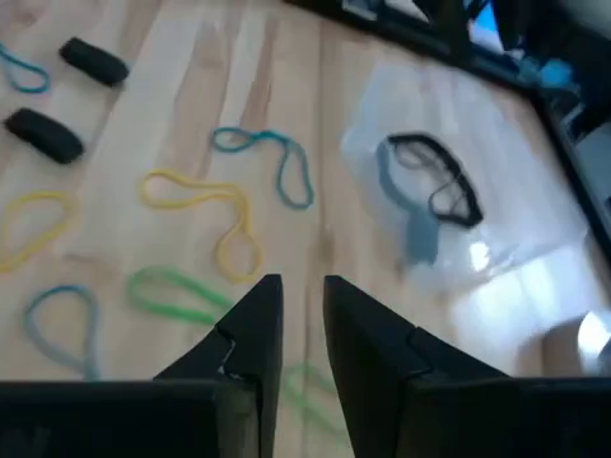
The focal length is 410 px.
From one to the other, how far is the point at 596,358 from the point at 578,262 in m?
0.15

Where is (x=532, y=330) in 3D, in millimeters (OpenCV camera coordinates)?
(201, 90, 383)

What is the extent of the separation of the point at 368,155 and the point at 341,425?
10.19 inches

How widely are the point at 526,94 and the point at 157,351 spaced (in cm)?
64.9

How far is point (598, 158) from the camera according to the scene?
2.58m

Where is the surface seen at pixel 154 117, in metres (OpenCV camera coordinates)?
(-0.128, -0.094, 0.340)

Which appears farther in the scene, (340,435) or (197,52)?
(197,52)

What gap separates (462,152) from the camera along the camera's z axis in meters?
0.50

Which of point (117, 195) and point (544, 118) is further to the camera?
point (544, 118)

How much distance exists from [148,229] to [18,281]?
0.278ft

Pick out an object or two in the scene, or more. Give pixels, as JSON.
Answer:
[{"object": "green band", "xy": [173, 295]}, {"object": "yellow band", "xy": [239, 202]}, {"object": "black band", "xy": [435, 178]}]

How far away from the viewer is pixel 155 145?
12.80 inches

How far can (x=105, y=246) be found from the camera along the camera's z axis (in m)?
0.26

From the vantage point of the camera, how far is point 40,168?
27.3 centimetres

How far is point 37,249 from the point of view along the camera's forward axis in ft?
0.80

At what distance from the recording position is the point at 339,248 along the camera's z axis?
0.34 metres

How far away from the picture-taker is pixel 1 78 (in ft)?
0.98

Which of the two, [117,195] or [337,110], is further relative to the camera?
[337,110]
